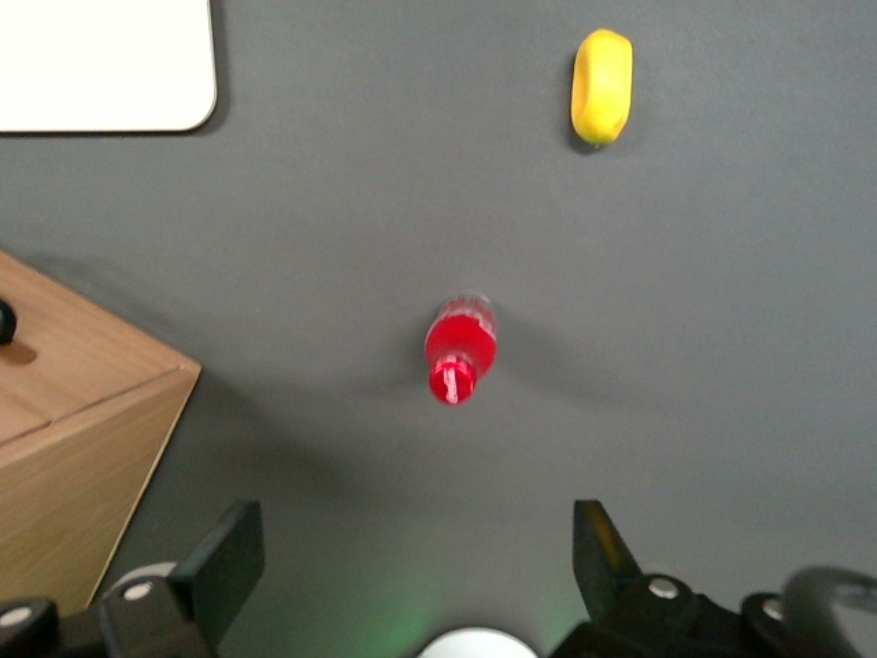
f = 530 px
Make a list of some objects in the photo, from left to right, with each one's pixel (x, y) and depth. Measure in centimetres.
- white rectangular board: [66, 65], 46.6 cm
- wooden box: [91, 403], 38.4 cm
- red bottle: [461, 343], 34.9 cm

